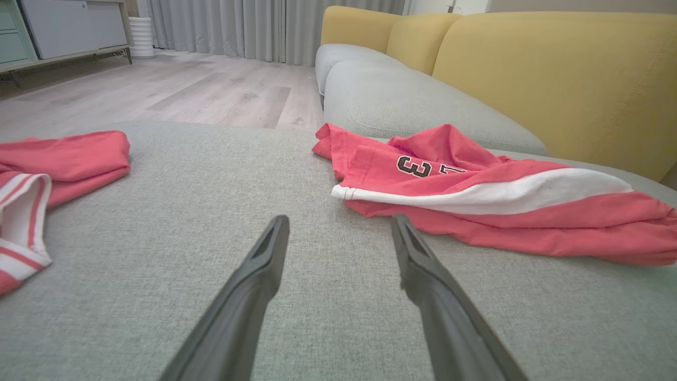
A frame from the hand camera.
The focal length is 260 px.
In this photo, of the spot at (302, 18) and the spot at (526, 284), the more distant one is the spot at (302, 18).
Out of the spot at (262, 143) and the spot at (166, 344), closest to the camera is the spot at (166, 344).
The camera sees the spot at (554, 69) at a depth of 72.9 cm.
